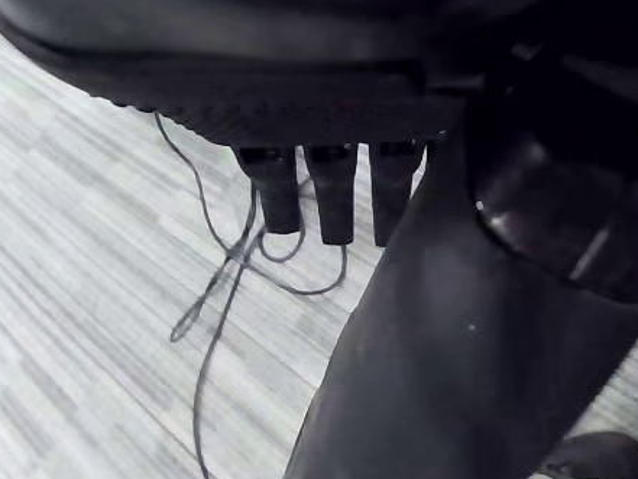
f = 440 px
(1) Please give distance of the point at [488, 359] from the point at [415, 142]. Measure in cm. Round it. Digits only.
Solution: 5
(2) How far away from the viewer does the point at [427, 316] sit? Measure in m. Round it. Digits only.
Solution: 0.07
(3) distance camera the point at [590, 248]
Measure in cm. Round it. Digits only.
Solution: 5
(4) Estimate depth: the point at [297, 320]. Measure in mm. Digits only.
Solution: 661
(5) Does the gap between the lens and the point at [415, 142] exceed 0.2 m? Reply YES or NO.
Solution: NO
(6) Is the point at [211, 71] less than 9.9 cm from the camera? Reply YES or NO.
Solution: YES
